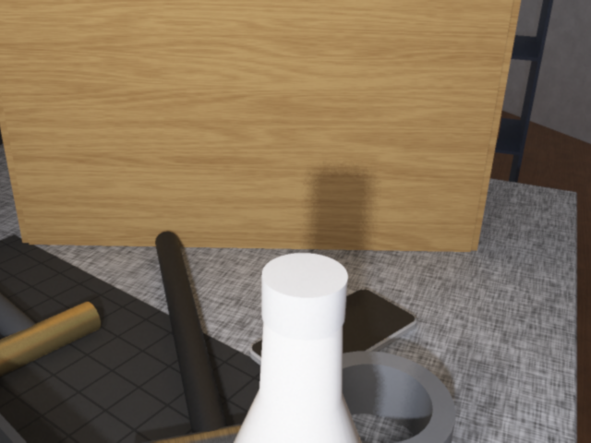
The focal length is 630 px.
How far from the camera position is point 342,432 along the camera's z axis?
0.789 feet

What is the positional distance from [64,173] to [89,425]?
29.8 cm

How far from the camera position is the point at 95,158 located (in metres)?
0.658

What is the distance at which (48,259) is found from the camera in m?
0.674

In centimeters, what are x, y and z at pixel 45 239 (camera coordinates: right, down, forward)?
(-27.6, 2.0, 70.0)

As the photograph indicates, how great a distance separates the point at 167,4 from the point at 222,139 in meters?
0.140

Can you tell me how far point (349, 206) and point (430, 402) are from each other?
292 mm

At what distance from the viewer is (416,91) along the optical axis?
0.629 metres

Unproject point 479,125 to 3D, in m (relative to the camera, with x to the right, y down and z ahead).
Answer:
(0.187, -0.098, 0.645)

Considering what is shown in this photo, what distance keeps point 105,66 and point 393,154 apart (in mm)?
301

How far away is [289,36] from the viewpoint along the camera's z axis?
1.980ft

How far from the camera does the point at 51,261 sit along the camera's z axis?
671mm

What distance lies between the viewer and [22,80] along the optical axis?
2.037 ft

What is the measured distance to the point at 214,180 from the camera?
67.0 centimetres

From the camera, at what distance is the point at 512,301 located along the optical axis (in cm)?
62.6

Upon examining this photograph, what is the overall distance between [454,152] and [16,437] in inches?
18.99

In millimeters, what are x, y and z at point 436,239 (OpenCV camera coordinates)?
(156, 20, 704)
